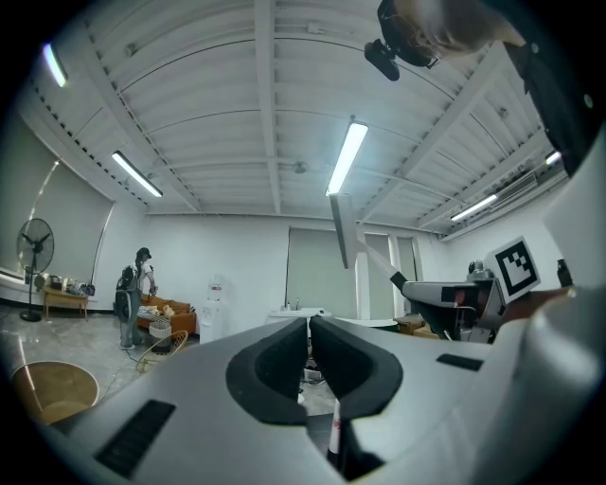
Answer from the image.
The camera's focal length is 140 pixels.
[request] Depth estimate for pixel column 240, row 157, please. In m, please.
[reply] Roughly 1.70 metres
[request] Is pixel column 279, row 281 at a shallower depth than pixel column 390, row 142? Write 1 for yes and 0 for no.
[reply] 0
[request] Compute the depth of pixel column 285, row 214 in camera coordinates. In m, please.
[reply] Roughly 2.86 metres
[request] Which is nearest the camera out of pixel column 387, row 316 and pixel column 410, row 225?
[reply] Pixel column 387, row 316
